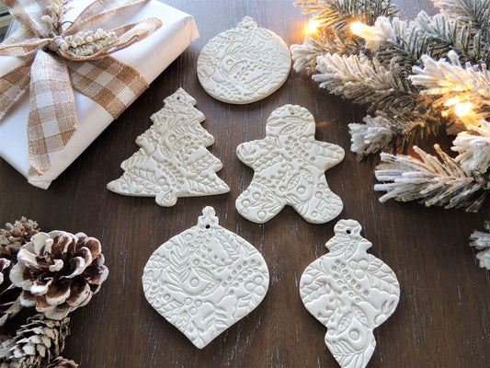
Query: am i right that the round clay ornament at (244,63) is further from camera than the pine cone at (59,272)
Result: Yes.
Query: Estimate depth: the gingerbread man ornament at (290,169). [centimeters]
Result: It's about 45.5 cm away.
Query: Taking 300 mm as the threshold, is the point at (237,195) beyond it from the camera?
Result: Yes.
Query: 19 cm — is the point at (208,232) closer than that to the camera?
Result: No.
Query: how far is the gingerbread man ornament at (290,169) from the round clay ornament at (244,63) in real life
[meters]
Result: Approximately 0.096 m.
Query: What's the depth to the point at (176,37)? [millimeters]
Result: 489 mm, roughly.
